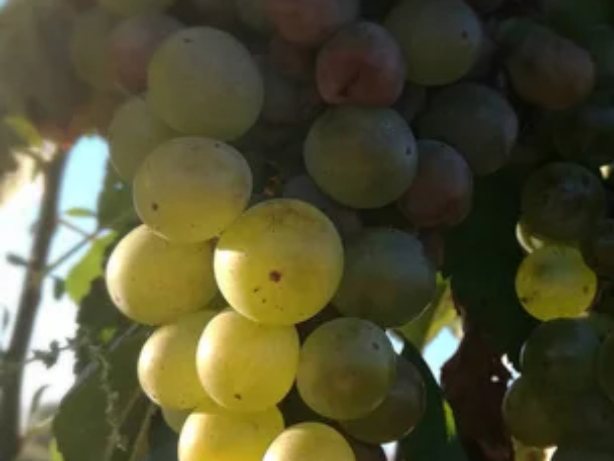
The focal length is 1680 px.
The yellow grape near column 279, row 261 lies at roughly 20.7cm from the camera.
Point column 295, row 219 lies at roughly 21.0cm from the camera.
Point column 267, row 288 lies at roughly 20.6cm from the camera.
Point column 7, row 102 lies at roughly 25.5cm from the camera.
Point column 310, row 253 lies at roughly 20.8cm from the camera.
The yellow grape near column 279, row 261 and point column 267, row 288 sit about 0.4cm from each other.
